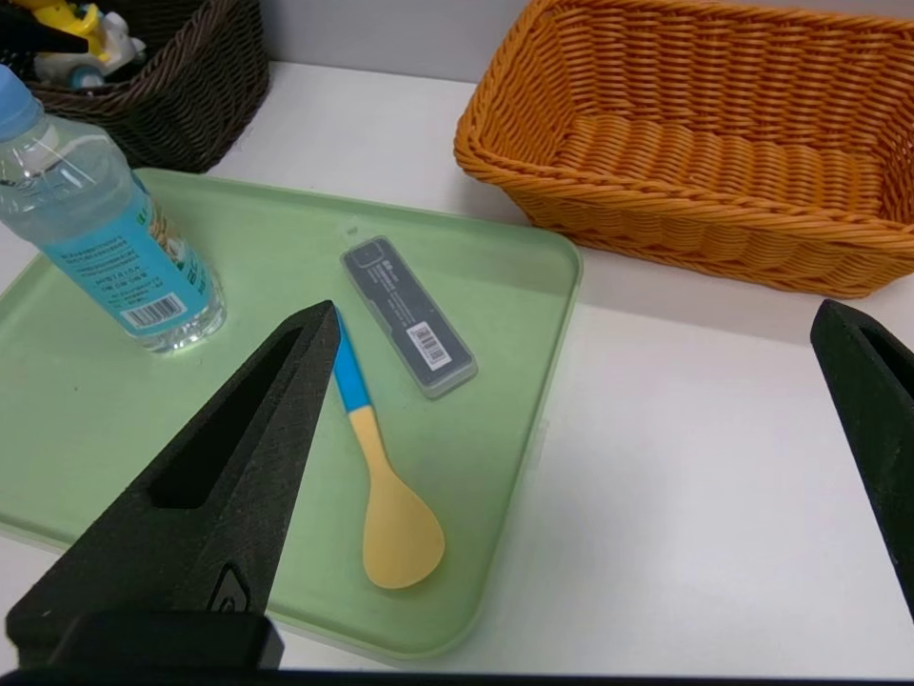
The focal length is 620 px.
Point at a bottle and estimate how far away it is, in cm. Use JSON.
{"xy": [72, 201], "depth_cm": 29.7}
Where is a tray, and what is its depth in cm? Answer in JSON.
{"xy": [47, 408], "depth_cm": 37.8}
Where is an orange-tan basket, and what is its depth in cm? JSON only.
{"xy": [766, 146], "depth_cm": 44.5}
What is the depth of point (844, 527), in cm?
30.5
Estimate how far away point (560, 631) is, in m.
0.290
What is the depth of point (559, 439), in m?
0.343
